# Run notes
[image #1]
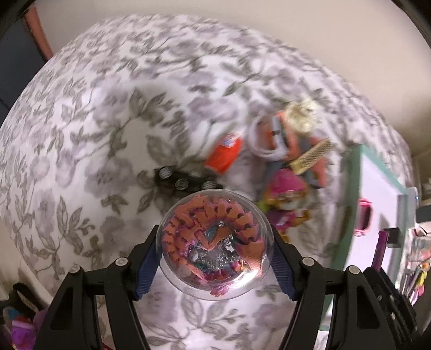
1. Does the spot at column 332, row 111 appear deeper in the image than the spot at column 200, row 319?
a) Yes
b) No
a
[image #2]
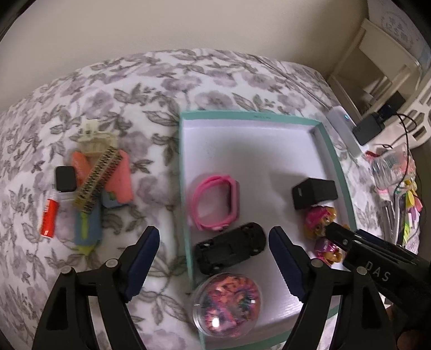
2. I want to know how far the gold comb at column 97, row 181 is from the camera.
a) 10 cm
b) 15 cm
b
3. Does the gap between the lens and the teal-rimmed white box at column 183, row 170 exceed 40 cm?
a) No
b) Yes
a
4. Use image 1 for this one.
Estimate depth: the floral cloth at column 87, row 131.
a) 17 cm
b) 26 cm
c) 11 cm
a
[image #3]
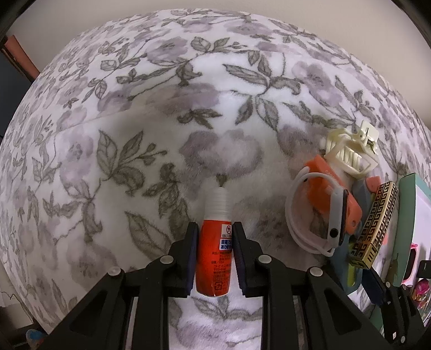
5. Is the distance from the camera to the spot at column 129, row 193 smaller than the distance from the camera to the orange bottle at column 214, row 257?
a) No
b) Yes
a
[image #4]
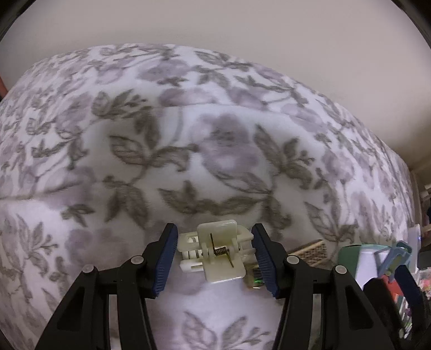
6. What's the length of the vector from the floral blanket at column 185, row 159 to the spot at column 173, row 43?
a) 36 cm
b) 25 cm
b
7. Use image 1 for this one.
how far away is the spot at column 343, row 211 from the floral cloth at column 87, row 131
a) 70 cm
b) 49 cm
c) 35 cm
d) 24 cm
c
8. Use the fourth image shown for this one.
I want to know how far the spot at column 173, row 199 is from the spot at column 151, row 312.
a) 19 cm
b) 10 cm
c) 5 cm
b
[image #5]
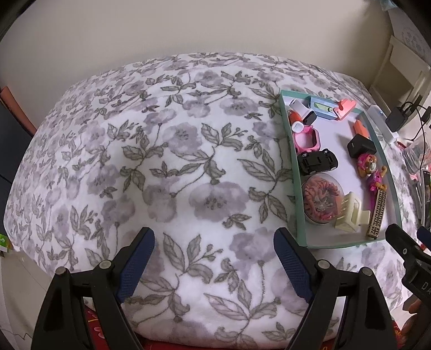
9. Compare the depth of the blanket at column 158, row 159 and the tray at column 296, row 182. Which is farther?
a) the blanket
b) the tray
a
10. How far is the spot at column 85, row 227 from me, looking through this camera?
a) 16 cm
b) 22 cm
b
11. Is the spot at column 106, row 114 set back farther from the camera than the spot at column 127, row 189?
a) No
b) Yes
b
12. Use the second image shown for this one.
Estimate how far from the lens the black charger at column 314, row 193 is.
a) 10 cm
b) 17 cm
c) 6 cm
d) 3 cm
b
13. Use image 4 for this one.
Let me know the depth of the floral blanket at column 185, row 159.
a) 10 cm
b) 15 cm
b
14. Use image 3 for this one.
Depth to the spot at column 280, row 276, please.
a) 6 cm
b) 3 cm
a
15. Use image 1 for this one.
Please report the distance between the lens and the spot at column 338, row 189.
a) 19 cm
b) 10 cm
a
